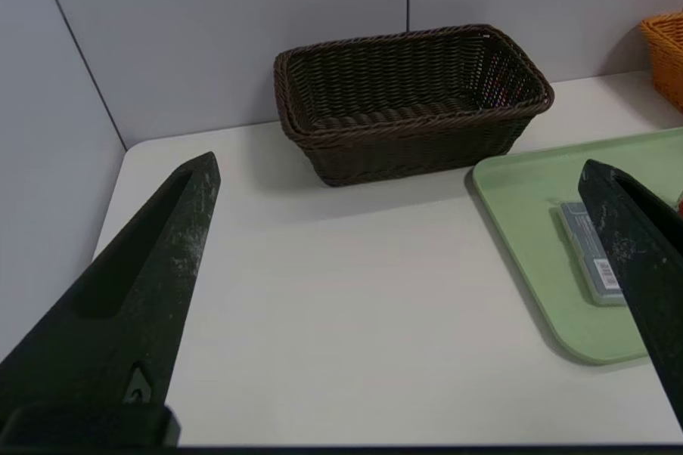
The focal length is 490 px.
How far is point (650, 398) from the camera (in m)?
0.37
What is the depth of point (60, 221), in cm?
48.7
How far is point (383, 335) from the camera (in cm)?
42.7
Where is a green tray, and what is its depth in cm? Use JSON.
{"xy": [526, 181], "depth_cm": 56.0}
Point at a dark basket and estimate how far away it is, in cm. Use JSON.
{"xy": [405, 104], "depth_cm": 67.7}
